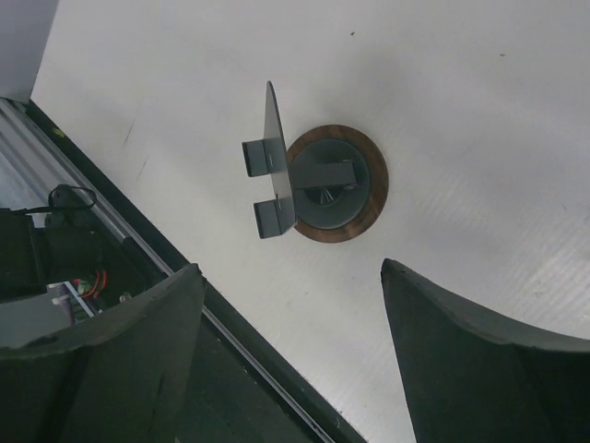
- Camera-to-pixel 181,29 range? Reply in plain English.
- About 36.1 cm from the camera.
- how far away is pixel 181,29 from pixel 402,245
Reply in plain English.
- Somewhere around 30.4 cm.
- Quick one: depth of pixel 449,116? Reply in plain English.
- Around 24.6 cm.
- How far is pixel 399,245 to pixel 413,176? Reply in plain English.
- It's about 5.1 cm.
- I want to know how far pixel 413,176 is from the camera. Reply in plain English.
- The depth is 26.0 cm.
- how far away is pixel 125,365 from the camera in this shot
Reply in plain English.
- 8.0 cm.
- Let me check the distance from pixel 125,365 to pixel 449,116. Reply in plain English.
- I'd say 24.4 cm.
